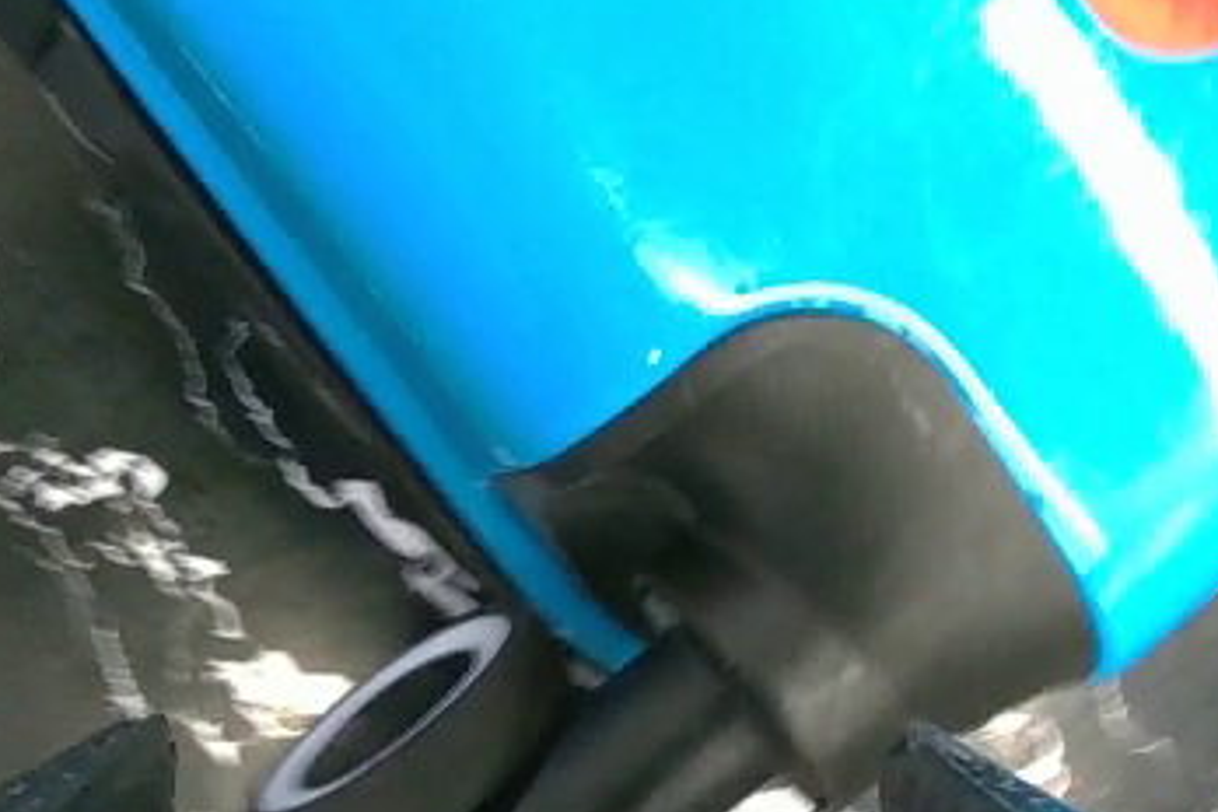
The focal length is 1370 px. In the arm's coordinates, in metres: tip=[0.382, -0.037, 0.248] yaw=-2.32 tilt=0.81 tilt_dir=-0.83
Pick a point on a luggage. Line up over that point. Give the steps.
Luggage: pixel (750, 50)
Spot straight below the gripper: (466, 602)
Gap right in the picture: about 0.026 m
Gap up in the picture: about 0.081 m
Picture right, in the arm's axes = (cos(yaw), sin(yaw)) = (cos(-2.32), sin(-2.32)) = (-0.681, -0.732)
Picture up, in the arm's axes = (-sin(yaw), cos(yaw)) = (0.732, -0.681)
Move = gap right * picture right + gap up * picture up = 0.026 * (-0.681, -0.732) + 0.081 * (0.732, -0.681) = (0.042, -0.074) m
Target = tip + move = (0.382, -0.037) + (0.042, -0.074) = (0.424, -0.111) m
Distance to move = sqrt(0.042^2 + (-0.074)^2) = 0.085 m
Already lined up (within 0.02 m)? 0.085 >= 0.02, so no
